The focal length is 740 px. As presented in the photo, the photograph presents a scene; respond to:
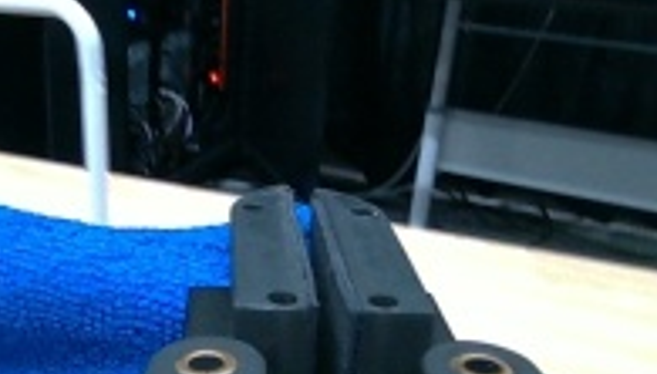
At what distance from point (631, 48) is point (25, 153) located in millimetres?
1497

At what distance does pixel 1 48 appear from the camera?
1.57 meters

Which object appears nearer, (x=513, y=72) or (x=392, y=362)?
(x=392, y=362)

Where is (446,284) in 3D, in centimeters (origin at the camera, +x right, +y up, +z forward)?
(7.3, -6.2, 47.2)

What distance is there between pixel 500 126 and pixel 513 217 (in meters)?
0.51

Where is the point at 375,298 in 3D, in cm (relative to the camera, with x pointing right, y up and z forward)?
(0.5, -1.2, 8.1)

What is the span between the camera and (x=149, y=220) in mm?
524

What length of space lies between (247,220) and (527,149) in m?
1.66

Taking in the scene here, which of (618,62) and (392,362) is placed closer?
(392,362)

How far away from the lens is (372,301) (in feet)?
0.27

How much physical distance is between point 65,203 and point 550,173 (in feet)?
4.44

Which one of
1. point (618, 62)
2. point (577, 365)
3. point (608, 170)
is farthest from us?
point (618, 62)

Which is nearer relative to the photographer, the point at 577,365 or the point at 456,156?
the point at 577,365

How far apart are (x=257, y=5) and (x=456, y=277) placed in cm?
165.3

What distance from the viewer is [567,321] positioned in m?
0.45

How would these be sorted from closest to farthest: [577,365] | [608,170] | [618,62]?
[577,365] → [608,170] → [618,62]

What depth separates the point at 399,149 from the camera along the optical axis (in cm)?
214.6

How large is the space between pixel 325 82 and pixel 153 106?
53.5 cm

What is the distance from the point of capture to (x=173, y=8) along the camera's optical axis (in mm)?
2025

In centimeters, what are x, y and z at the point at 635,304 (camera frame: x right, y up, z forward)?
(18.5, -7.3, 46.8)

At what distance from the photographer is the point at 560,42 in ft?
6.33

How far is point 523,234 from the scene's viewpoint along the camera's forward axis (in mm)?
2041

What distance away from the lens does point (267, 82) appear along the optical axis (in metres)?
1.98
